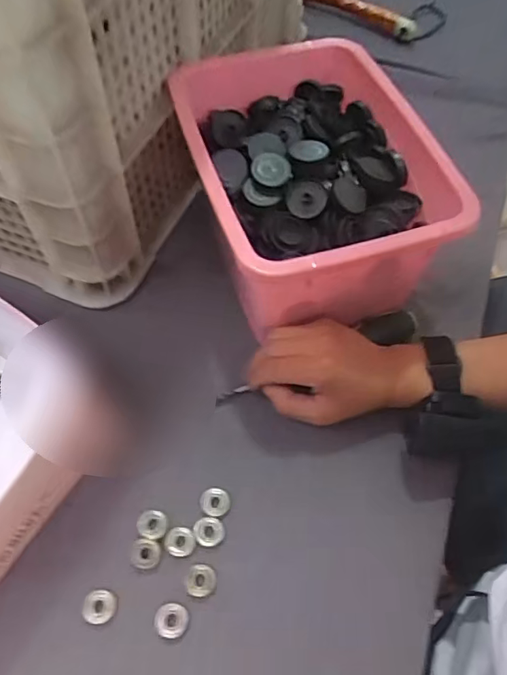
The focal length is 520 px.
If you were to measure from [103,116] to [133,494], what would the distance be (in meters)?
0.292

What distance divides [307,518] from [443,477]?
11.5 centimetres

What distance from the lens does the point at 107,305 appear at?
50.2cm

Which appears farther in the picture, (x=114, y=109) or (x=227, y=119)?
(x=227, y=119)

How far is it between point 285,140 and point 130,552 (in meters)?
0.348

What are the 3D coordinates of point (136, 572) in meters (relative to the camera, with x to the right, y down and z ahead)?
(-0.085, 0.170, 0.377)

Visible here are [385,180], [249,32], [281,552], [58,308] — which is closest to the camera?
[281,552]

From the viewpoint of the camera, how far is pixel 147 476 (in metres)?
0.418

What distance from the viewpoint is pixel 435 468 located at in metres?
0.421

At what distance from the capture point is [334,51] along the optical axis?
1.503ft

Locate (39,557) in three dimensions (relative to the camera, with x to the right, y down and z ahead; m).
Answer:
(-0.155, 0.158, 0.375)

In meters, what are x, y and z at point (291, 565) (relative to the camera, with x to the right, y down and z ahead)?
(0.029, 0.170, 0.387)

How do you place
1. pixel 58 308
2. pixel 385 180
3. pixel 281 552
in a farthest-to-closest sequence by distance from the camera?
pixel 58 308 → pixel 385 180 → pixel 281 552

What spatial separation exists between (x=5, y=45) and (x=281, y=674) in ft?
1.420

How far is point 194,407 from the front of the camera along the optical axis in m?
0.448

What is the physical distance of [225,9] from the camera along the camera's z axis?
50.7 centimetres

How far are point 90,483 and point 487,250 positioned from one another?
17.05 inches

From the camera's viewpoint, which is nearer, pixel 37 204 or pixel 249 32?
pixel 37 204

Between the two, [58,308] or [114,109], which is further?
[58,308]

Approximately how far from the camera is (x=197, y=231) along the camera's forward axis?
51.7cm

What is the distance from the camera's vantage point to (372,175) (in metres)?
0.433

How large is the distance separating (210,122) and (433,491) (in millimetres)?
375

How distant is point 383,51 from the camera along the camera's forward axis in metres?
0.652
